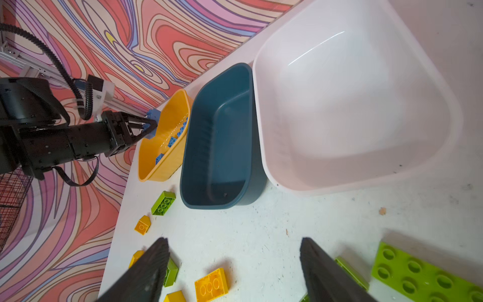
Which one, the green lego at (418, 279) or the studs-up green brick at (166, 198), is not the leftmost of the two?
The green lego

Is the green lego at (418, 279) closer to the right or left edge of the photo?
Right

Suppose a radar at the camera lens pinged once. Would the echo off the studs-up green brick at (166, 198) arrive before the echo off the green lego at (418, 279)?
No

